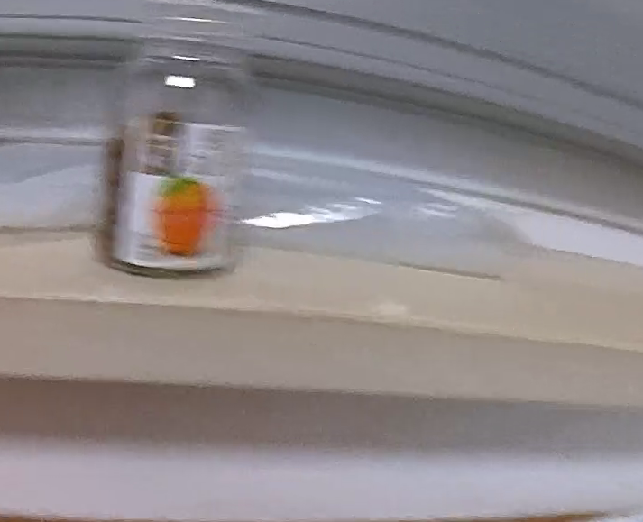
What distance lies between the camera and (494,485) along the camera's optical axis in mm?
333

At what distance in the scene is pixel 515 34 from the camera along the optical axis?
0.328 metres

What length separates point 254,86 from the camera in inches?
12.65

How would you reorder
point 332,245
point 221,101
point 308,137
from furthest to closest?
point 308,137, point 332,245, point 221,101

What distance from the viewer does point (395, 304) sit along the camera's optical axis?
24.9cm

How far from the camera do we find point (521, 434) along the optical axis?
0.330 m

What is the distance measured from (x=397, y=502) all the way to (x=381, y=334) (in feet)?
0.422

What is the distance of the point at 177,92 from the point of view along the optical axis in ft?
0.821

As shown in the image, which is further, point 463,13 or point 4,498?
point 463,13

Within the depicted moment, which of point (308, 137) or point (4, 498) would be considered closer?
point (4, 498)

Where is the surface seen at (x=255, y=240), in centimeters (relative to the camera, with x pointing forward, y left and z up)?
(28.7, 2.8, 0.9)

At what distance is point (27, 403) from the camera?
0.908ft

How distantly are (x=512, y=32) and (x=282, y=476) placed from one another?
0.820 feet

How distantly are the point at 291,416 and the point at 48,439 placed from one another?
11.4 centimetres

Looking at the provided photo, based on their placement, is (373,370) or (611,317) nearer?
(373,370)

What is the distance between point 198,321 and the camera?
22.6 cm

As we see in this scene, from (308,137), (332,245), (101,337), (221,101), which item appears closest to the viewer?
(101,337)

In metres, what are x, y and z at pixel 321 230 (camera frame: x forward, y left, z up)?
(0.298, 0.000, 0.013)

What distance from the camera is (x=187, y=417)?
0.297 m

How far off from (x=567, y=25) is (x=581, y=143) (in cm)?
7.0

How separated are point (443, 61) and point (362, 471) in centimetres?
20.7

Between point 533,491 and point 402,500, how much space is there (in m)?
0.076

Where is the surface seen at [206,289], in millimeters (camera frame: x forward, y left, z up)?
(237, 40, -9)
